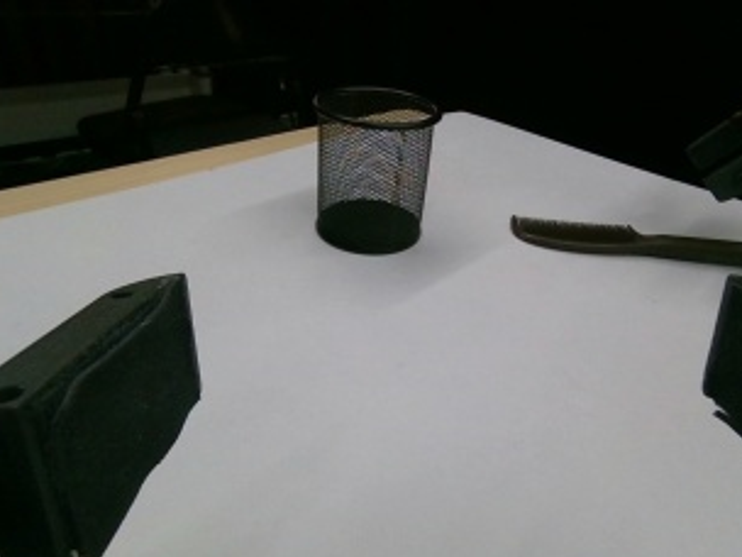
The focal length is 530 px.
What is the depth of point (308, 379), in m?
0.281
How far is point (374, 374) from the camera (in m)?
0.290
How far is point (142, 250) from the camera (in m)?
0.366
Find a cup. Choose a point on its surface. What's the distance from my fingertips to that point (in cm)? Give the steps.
Where the fingertips would meet: pixel (462, 328), depth ≈ 11.4 cm
Cup: pixel (372, 191), depth ≈ 36.5 cm
Ahead = object depth − fingertip depth = 36.5 − 11.4 = 25.1 cm
Right of the fingertips ≈ -4.1 cm
Down from the fingertips ≈ -7.7 cm
Distance = √(ahead² + right² + down²) = √(25.1² + (-4.1)² + (-7.7)²) = 26.6 cm
